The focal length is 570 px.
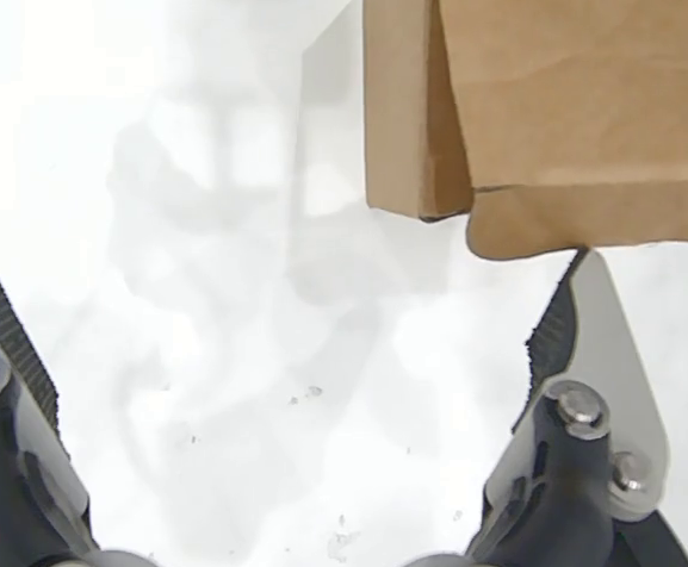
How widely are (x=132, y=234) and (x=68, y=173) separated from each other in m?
0.03

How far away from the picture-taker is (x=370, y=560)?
0.24 m

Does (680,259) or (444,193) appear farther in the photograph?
(680,259)

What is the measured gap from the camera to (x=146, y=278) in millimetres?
208

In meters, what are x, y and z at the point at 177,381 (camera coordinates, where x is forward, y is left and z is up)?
(0.217, 0.064, -0.038)

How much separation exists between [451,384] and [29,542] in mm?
182

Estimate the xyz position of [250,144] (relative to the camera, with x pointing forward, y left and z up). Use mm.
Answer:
(204, 34, 51)

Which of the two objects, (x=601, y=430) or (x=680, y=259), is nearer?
(x=601, y=430)

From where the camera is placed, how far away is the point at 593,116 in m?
0.11

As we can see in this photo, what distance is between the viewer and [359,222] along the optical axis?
0.21m

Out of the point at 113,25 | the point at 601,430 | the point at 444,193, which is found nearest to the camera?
the point at 601,430

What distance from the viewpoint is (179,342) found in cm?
21.4

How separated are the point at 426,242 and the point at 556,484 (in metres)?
0.14

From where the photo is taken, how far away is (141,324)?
0.21 metres

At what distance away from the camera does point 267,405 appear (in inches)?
8.77

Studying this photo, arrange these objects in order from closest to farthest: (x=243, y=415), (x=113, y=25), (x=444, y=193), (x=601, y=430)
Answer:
1. (x=601, y=430)
2. (x=444, y=193)
3. (x=113, y=25)
4. (x=243, y=415)

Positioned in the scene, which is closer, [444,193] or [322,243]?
[444,193]

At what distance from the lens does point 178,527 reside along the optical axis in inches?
8.96

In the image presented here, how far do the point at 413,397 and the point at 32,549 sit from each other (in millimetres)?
176

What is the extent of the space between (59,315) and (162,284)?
4.2cm

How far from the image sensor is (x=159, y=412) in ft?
0.72

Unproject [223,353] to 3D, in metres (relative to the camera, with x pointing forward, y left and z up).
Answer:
(0.217, 0.046, -0.027)

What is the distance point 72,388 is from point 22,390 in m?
0.15
